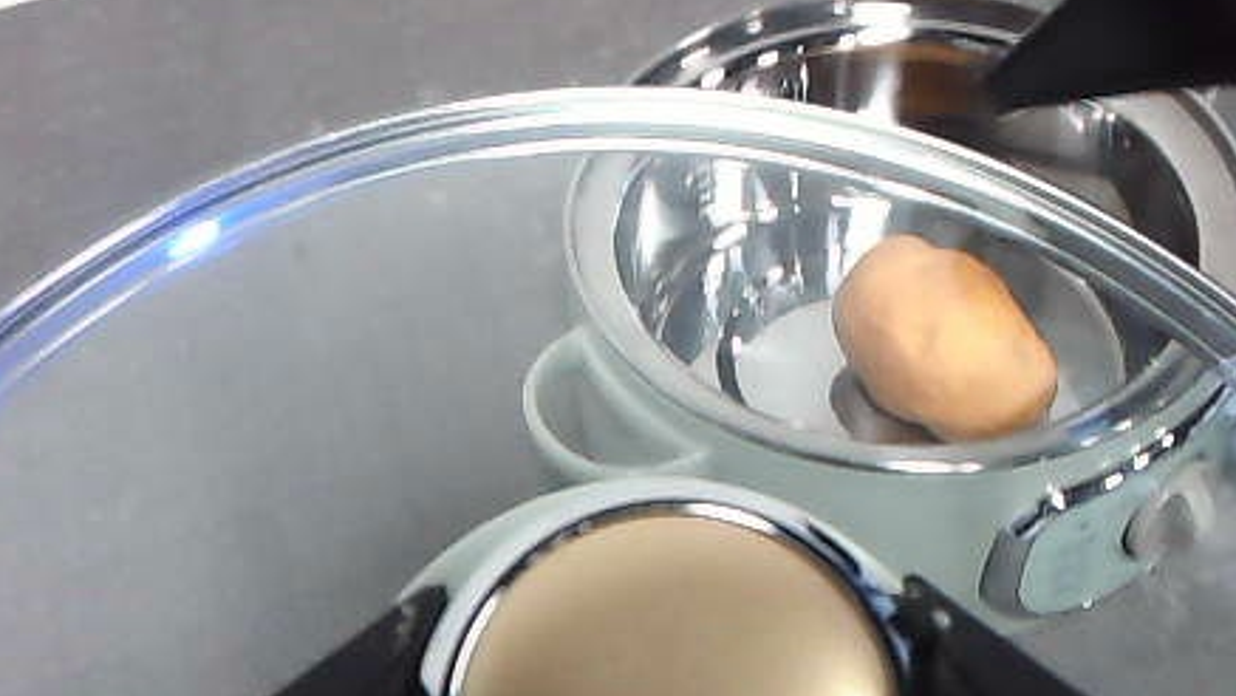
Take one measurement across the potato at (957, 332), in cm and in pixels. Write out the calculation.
Actual size ≈ 5.9 cm
Endpoints: (870, 393), (1012, 295)
Size in pixels = √((1012 - 870)² + (393 - 295)²) = 173 px
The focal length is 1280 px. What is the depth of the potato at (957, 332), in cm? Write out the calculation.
Distance from the camera = focal length · actual size / size in pixels = 1280 · 5.9 / 173 = 43.7 cm
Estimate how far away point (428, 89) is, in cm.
71.3
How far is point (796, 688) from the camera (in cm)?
10.4
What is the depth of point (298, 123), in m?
0.706
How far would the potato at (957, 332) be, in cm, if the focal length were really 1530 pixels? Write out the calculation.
Distance from the camera = focal length · actual size / size in pixels = 1530 · 5.9 / 173 = 52.2 cm
